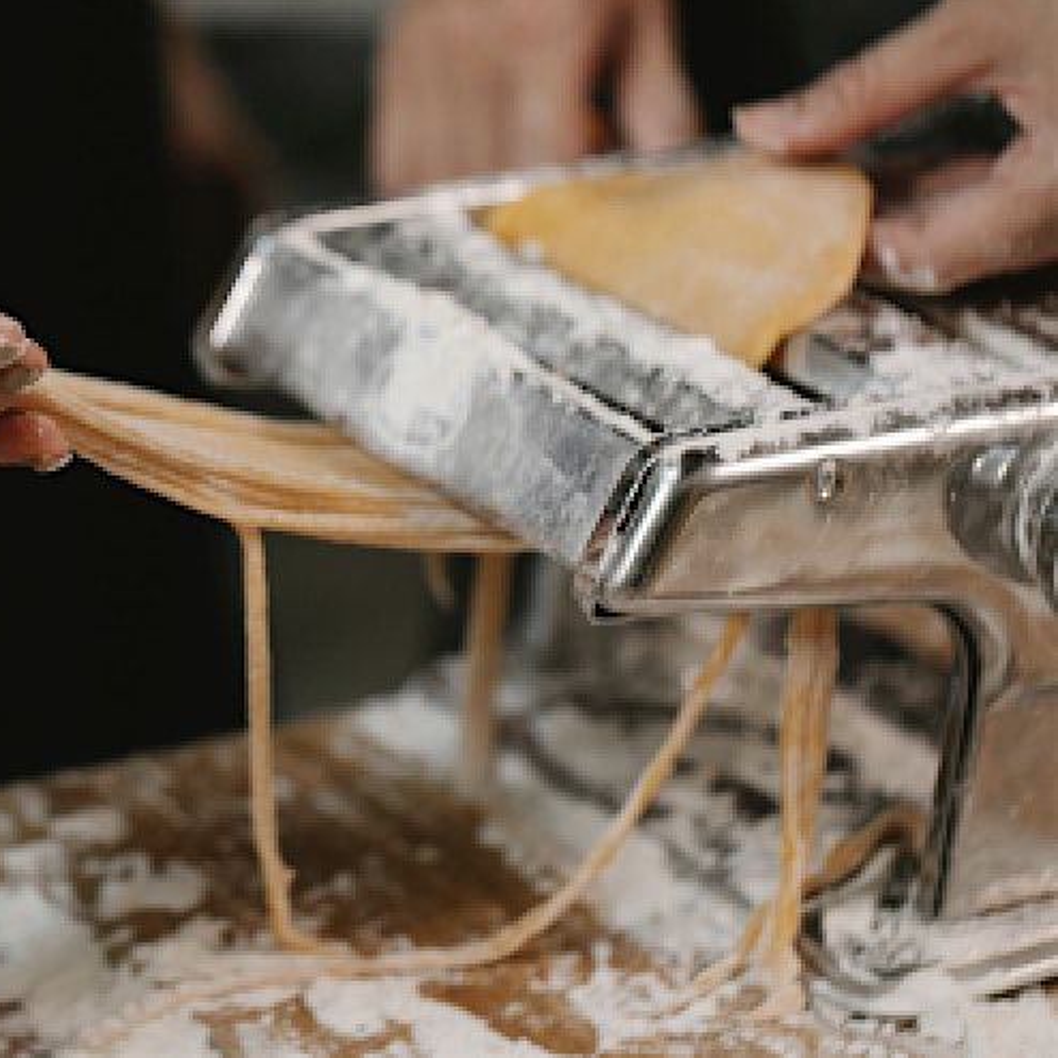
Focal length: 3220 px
the pale yellow dough @ (x=705, y=243) distance from lens: 1114 mm.
point-to-point distance the pale yellow dough @ (x=705, y=243)–the surface at (x=791, y=339): 64 mm.
deeper of the surface at (x=667, y=114) and the surface at (x=791, y=339): The surface at (x=667, y=114).
the surface at (x=979, y=405) distance to camera: 1001 mm.
the surface at (x=1048, y=682) depth estimate: 1062 mm.
true distance the surface at (x=667, y=114) to the surface at (x=979, y=405): 419 mm.
